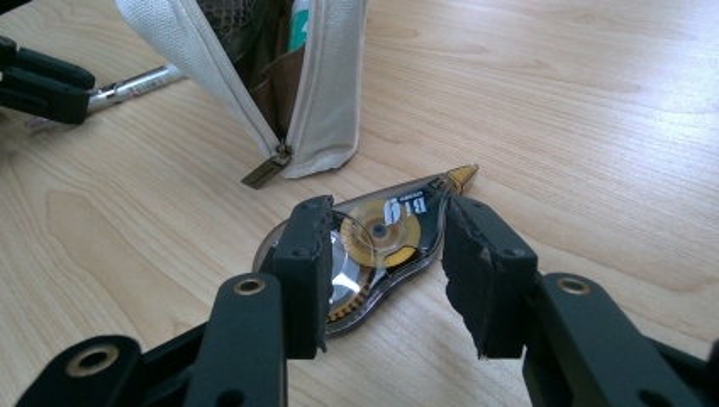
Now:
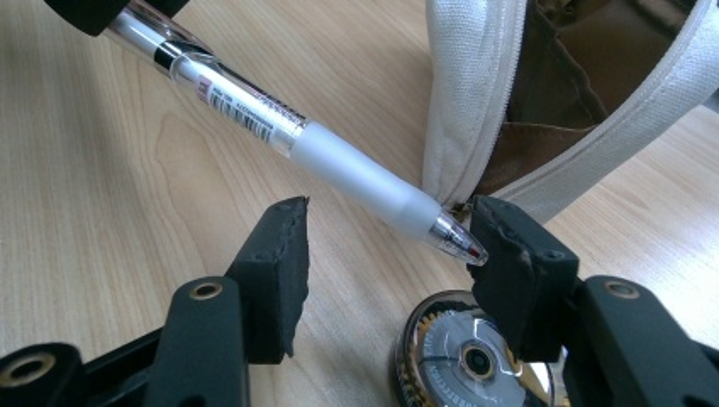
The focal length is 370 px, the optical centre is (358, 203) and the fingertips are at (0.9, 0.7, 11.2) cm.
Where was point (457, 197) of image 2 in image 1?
[271, 143]
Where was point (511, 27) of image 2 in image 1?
[187, 3]
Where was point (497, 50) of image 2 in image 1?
[191, 24]
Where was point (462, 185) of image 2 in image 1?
[263, 133]
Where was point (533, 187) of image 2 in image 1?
[309, 107]
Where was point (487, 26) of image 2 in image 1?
[175, 9]
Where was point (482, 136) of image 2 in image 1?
[234, 92]
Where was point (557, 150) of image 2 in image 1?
[299, 71]
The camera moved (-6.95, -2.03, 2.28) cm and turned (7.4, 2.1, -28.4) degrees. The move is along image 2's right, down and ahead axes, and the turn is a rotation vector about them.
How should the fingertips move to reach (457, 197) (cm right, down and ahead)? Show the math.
Same point in image 1: (271, 143)
Lens distortion: small
With the camera's turn undone = (271, 143) rotated by (-7.4, -2.1, 28.4) degrees = (286, 152)
Shift in x = 286 - 457 = -171 px
Pixels from centre = 286 - 358 = -72 px
Depth = (focal length * move right - pixels from centre * move ahead) / shift = (370 * (-6.95) - (-72) * 2.28) / (-171) = (-2571.5 - (-164.16)) / (-171) = -2407.34 / (-171) = 14.1 cm
Right of the camera = (x - centre x) * depth / focal length = (457 - 358) * 14.1 / 370 = 3.8 cm
Down from the camera = (y - centre y) * depth / focal length = (197 - 203) * 14.1 / 370 = -0.2 cm
Offset = (right, down, depth) - fingertips = (3.8, -0.2, 14.1) - (0.9, 0.7, 11.2) = (2.9, -0.9, 2.9) cm
Between the fingers? no
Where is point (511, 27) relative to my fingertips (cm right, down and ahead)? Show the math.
Same point in image 1: (187, 3)
Lens distortion: small
With the camera's turn undone = (187, 3) rotated by (-7.4, -2.1, 28.4) degrees = (282, 2)
Shift in x = 282 - 511 = -229 px
Pixels from centre = 282 - 358 = -76 px
Depth = (focal length * move right - pixels from centre * move ahead) / shift = (370 * (-6.95) - (-76) * 2.28) / (-229) = (-2571.5 - (-173.28)) / (-229) = -2398.22 / (-229) = 10.5 cm
Right of the camera = (x - centre x) * depth / focal length = (511 - 358) * 10.5 / 370 = 4.3 cm
Down from the camera = (y - centre y) * depth / focal length = (27 - 203) * 10.5 / 370 = -5.0 cm
Offset = (right, down, depth) - fingertips = (4.3, -5.0, 10.5) - (0.9, 0.7, 11.2) = (3.4, -5.7, -0.7) cm
Between the fingers? no
